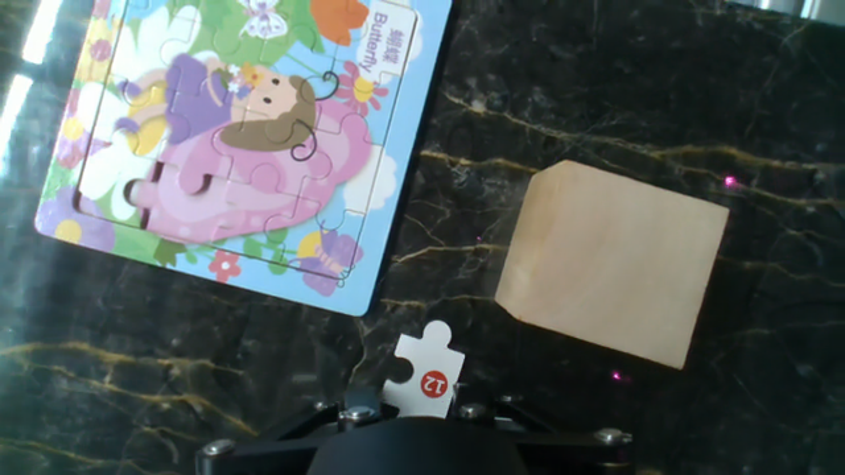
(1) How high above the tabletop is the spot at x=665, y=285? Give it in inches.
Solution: 2.4
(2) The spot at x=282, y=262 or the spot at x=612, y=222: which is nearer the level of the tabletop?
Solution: spot at x=282, y=262
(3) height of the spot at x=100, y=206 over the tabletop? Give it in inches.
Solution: 0.0
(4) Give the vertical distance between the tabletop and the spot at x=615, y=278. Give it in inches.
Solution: 2.4
